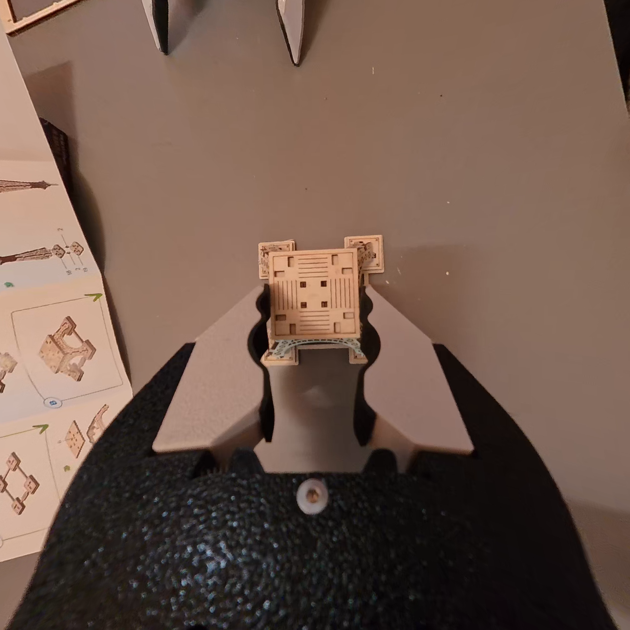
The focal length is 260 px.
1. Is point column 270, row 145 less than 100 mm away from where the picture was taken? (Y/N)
N
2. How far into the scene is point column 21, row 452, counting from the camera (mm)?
Point column 21, row 452 sits about 178 mm away.
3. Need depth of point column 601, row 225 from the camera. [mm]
Point column 601, row 225 sits about 166 mm away.
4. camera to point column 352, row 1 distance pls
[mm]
It's about 189 mm away.
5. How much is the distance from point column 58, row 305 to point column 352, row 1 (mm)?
That's roughly 297 mm.
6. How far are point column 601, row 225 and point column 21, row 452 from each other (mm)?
406 mm or so.
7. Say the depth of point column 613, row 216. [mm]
Roughly 165 mm.
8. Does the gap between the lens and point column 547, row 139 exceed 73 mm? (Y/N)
Y
